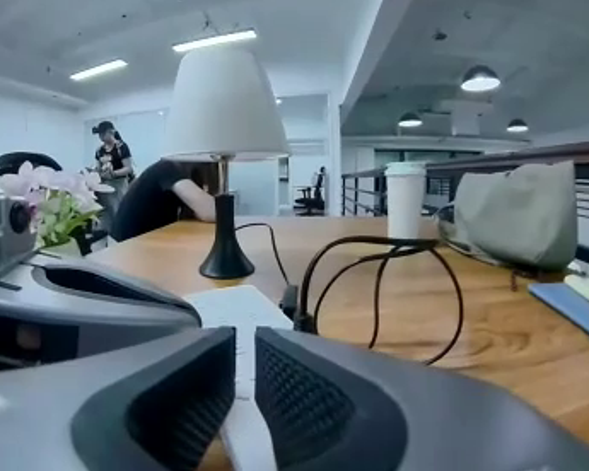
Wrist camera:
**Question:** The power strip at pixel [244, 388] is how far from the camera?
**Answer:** 17 cm

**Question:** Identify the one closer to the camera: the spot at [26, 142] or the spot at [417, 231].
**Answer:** the spot at [417, 231]

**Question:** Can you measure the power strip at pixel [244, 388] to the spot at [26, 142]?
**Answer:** 592 cm

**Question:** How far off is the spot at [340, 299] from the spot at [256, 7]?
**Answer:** 425 cm

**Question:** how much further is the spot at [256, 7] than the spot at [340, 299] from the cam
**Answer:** 254 cm

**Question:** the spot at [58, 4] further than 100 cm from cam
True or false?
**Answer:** true

